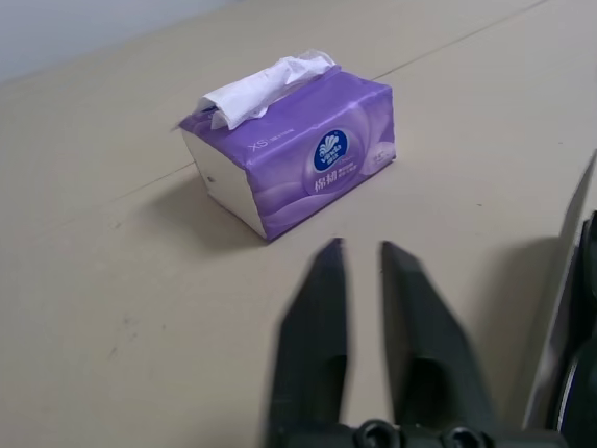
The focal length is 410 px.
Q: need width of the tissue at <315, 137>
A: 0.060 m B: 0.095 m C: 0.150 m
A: B
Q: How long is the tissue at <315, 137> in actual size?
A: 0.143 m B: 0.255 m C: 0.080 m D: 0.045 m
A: A
